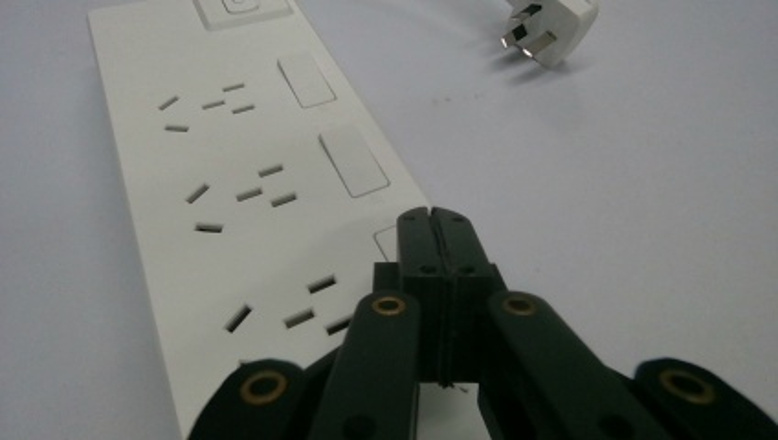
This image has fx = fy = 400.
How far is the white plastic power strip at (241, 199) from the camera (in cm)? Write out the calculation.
Actual span ≈ 8.4 cm
Edge pixels: (134, 223), (400, 164)
Apparent span = √((400 − 134)² + (223 − 164)²) = 272 px
Depth = focal length × actual span ÷ apparent span = 400 × 8.4 ÷ 272 = 12.4 cm
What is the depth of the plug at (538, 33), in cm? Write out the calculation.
Actual span ≈ 3.6 cm
Edge pixels: (507, 33), (584, 33)
Apparent span = 584 − 507 = 77 px
Depth = focal length × actual span ÷ apparent span = 400 × 3.6 ÷ 77 = 18.7 cm
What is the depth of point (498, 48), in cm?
21.6
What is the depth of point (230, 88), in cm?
14.8
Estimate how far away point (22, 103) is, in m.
0.170
